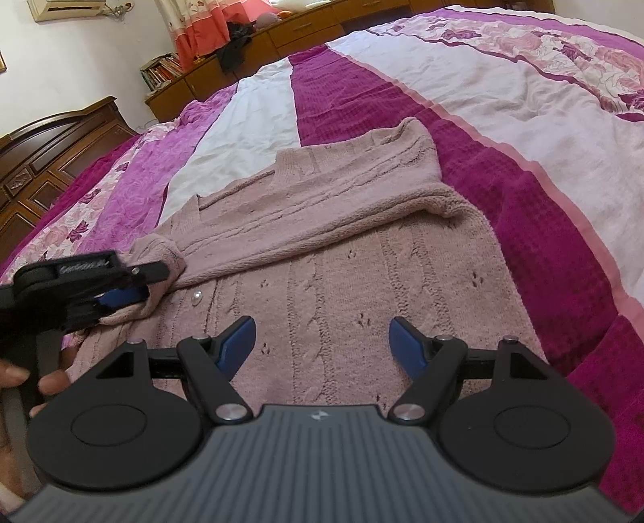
(1) Going by depth from the camera, is the point at (422, 200) the nearer one relative to the point at (244, 295)?
A. No
B. Yes
Solution: B
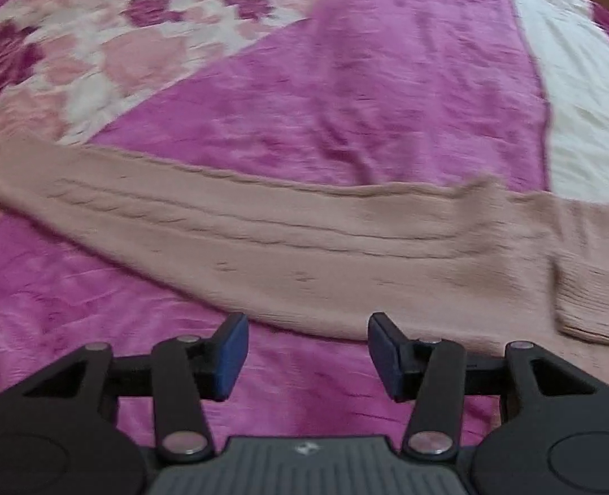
(2) Going by depth from the camera, is the point at (300, 26) the nearer one relative to the point at (441, 271)?
A. Yes
B. No
Solution: B
